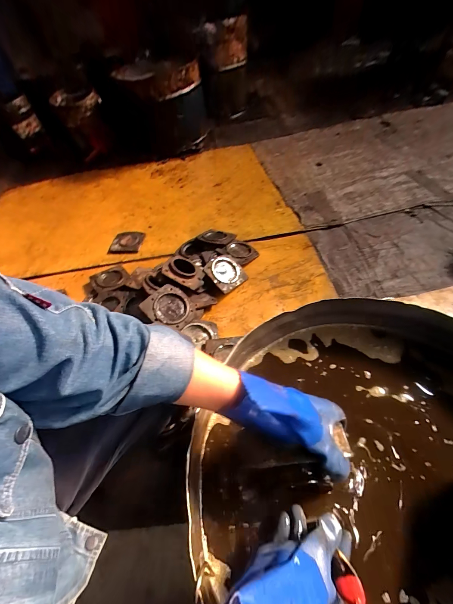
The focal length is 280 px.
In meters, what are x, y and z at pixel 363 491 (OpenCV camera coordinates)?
(0.209, 0.289, 0.426)

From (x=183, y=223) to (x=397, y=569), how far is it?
5.059 feet

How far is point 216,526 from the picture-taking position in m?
0.42

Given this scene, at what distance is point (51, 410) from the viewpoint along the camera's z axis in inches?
11.54

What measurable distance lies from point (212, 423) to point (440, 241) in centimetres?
139.3

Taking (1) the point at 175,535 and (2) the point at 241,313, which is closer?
(1) the point at 175,535

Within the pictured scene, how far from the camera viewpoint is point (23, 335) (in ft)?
0.74

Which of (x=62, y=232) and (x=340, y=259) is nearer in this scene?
(x=340, y=259)

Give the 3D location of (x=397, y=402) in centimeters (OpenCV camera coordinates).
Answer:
(30.5, 18.0, 49.9)

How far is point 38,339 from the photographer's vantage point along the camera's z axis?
236 mm

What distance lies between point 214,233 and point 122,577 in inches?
49.44

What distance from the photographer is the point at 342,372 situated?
0.54 m

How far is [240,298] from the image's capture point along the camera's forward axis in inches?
44.23

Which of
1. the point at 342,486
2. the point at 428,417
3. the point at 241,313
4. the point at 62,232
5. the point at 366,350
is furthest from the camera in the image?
the point at 62,232

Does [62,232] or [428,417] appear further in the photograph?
[62,232]

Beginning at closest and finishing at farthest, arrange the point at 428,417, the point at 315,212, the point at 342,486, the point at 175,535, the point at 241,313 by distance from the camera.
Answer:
the point at 342,486
the point at 428,417
the point at 175,535
the point at 241,313
the point at 315,212

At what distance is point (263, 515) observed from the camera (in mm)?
421

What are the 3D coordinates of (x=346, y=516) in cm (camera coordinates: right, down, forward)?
(17.3, 30.8, 40.1)

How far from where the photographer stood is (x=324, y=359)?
1.851ft

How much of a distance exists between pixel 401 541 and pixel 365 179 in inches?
71.77

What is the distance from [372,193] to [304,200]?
14.73 inches

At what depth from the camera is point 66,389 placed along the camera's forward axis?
0.846 feet

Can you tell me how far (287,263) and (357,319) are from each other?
693 millimetres
